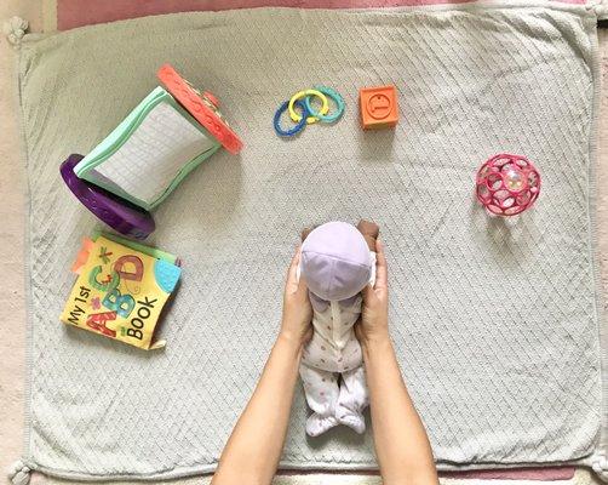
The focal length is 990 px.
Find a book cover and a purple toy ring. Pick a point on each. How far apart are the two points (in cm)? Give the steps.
Book cover: pixel (120, 290), depth ≈ 155.5 cm
Purple toy ring: pixel (107, 204), depth ≈ 150.3 cm
Gap in the image plane ≈ 13.3 cm
Depth gap = 155.5 − 150.3 = 5.2 cm
Distance = √(gap in the image plane² + depth gap²) = √(13.3² + 5.2²) = 14.3 cm
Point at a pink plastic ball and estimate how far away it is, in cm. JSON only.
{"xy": [508, 184], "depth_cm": 151.0}
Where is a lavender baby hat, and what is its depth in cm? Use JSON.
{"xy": [336, 261], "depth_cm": 134.4}
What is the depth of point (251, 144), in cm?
155.9
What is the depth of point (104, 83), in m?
1.576
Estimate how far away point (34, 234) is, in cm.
159.6
